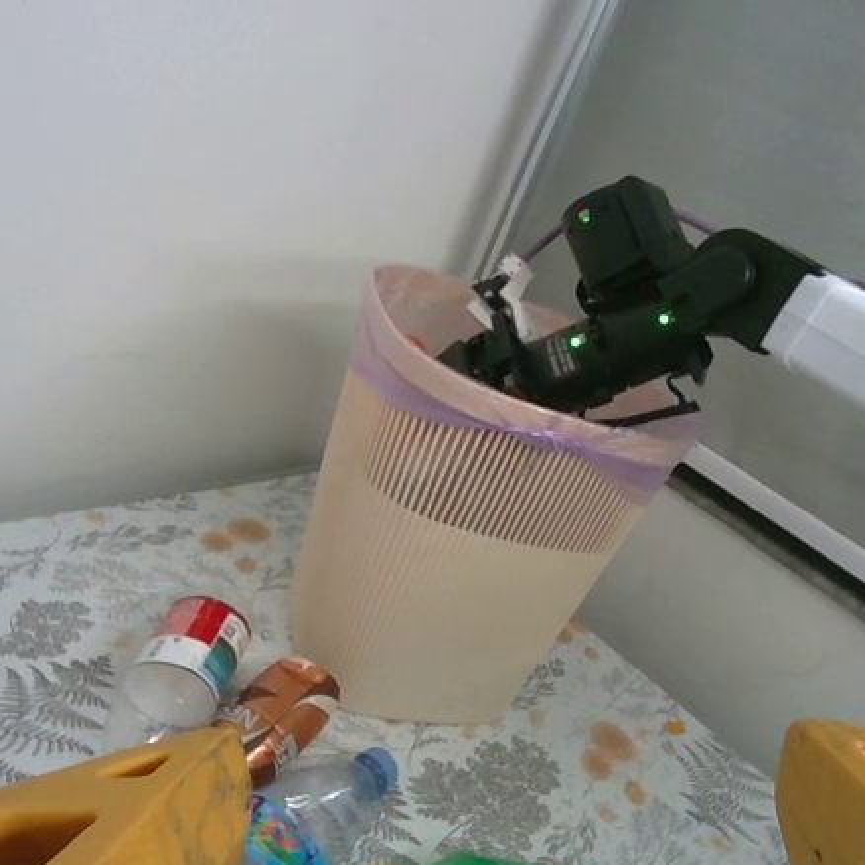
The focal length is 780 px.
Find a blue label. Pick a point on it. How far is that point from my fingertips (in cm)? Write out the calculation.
Where the fingertips would meet: at (512, 763), depth ≈ 9.3 cm
Blue label: at (283, 848), depth ≈ 43.8 cm
Forward = object depth − fingertip depth = 43.8 − 9.3 = 34.5 cm
Right of the fingertips ≈ -12.3 cm
Down from the fingertips ≈ 17.7 cm
Straight-line distance = √(forward² + right² + down²) = √(34.5² + (-12.3)² + 17.7²) = 40.7 cm
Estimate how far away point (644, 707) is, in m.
0.775
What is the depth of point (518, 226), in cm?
94.3
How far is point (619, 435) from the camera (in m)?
0.510
